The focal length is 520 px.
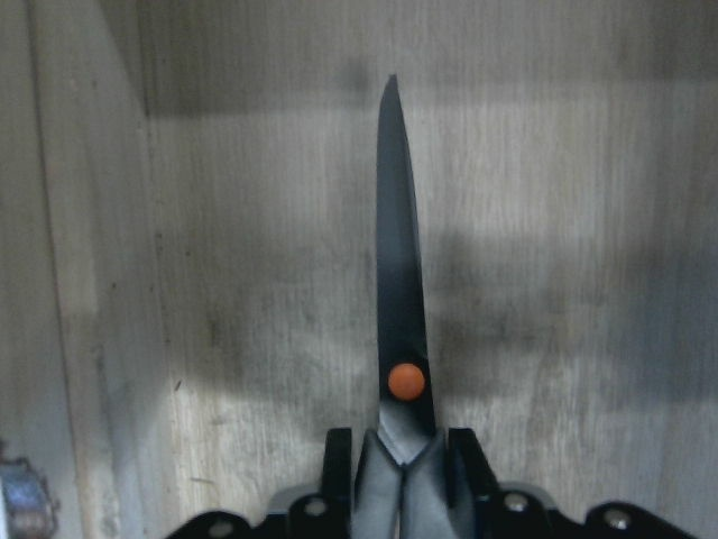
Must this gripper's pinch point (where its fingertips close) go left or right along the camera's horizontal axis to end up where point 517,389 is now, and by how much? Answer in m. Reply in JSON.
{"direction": "right", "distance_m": 0.037}

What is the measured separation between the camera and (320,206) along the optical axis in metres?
0.16

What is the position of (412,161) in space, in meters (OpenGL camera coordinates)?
(0.015, 0.033, -0.156)

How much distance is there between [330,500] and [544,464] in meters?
0.08

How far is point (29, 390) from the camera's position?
11.6cm

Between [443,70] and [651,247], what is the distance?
0.08 m

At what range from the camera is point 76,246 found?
0.13 metres

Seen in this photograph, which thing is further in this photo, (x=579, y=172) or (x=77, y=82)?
(x=579, y=172)

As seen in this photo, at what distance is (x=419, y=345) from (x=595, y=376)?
0.200ft

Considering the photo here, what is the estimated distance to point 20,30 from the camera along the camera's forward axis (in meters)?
0.12

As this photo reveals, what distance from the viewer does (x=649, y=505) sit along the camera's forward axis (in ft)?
0.55

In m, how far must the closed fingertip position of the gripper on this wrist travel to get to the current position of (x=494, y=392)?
0.04

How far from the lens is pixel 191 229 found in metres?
0.16

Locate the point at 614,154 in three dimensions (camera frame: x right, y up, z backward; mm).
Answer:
(75, 35, -154)

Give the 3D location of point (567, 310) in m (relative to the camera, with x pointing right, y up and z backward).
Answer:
(0.064, -0.012, -0.161)

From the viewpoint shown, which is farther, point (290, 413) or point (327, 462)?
point (290, 413)

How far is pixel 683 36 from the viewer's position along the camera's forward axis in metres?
0.15

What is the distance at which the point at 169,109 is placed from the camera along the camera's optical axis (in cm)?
15.6

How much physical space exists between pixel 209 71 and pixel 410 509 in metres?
0.14

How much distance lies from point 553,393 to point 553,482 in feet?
0.10

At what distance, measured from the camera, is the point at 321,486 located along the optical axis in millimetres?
125

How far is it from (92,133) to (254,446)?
10.5 cm

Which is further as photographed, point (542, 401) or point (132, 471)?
point (542, 401)

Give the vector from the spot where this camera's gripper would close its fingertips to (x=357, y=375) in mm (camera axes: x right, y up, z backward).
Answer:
(-13, 25, -5)

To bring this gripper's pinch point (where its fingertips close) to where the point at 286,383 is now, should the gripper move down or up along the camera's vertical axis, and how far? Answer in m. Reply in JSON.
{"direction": "up", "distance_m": 0.022}
